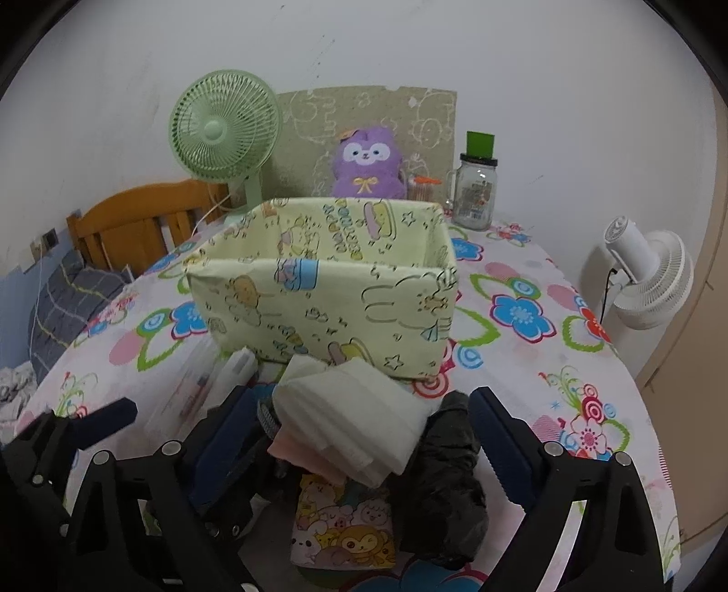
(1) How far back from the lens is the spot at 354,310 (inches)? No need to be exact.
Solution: 7 in
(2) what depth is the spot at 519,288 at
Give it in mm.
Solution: 320 mm
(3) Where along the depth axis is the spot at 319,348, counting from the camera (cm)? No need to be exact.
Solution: 20 cm
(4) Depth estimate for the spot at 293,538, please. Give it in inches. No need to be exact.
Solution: 4 in
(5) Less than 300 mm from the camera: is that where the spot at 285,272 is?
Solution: yes
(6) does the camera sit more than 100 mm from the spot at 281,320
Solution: yes
